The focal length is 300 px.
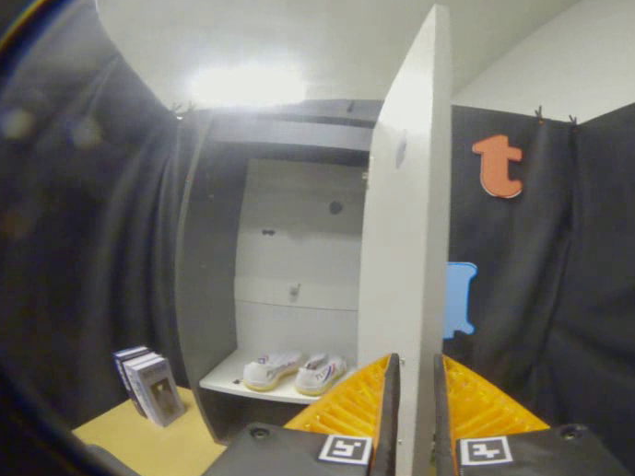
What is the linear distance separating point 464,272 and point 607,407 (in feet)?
2.478

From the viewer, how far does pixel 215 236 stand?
0.662 meters

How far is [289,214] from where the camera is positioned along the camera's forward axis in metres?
0.808

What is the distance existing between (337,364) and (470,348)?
56.6cm

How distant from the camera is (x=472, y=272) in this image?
924mm

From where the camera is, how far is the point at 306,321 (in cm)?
77.3

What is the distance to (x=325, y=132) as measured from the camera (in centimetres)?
55.3

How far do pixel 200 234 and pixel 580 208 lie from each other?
1.194 metres

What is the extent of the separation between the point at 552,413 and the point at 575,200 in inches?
38.85

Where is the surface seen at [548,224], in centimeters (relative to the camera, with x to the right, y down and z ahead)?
(80.1, -5.8, 83.4)

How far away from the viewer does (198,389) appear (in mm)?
519

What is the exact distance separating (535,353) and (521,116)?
43.93 inches

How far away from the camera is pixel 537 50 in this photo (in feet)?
3.743

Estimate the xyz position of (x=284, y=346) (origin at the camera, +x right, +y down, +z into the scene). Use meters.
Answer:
(-0.109, 0.329, 0.775)

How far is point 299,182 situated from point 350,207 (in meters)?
0.160

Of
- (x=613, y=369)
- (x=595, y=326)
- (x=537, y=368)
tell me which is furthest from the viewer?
(x=537, y=368)

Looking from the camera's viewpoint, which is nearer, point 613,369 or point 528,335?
point 613,369

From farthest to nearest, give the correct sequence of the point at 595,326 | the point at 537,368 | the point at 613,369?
the point at 537,368
the point at 595,326
the point at 613,369

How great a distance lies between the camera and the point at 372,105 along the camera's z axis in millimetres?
1132

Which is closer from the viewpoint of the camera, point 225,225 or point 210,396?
point 210,396

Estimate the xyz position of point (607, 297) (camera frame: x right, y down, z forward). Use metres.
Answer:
(0.864, 0.230, 0.591)

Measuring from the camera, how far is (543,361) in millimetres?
808
